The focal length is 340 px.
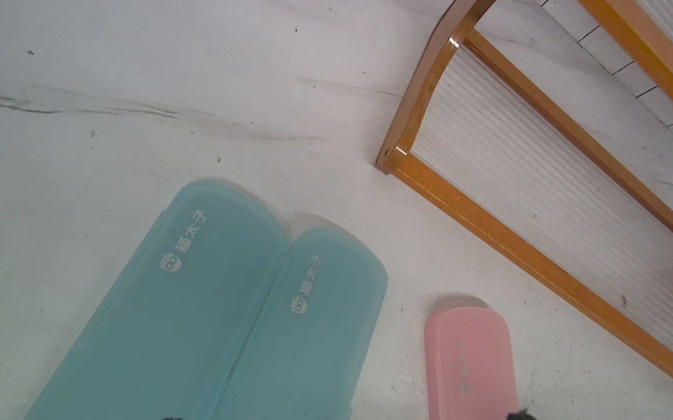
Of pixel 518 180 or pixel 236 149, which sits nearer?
pixel 236 149

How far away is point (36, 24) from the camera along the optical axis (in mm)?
208

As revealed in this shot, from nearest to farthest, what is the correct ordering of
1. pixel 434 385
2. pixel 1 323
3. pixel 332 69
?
1. pixel 1 323
2. pixel 434 385
3. pixel 332 69

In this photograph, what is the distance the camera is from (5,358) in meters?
0.158

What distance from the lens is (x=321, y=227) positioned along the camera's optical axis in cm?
24.7

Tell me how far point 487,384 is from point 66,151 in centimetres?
31.6

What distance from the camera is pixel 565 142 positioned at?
0.385 metres

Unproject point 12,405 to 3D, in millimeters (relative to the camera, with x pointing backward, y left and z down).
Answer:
(-154, 156, 88)

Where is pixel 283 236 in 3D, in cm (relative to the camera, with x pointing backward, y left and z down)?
(-21.9, 3.4, 1.7)

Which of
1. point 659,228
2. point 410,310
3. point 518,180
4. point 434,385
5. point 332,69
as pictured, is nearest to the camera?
point 434,385

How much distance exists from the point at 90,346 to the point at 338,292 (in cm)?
13.6

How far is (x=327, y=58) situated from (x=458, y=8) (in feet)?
0.374

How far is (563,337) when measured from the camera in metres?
0.315

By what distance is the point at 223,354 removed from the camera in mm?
183

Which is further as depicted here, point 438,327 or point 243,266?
point 438,327

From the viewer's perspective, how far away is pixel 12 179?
0.594ft

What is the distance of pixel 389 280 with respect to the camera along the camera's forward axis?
0.256 metres

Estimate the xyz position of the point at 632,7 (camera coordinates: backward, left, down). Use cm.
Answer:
(-17.6, -14.5, -9.3)

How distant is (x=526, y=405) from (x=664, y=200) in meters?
0.378

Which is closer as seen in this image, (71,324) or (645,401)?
(71,324)

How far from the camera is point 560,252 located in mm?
332

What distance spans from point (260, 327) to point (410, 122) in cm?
17.3

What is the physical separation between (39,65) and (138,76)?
51mm
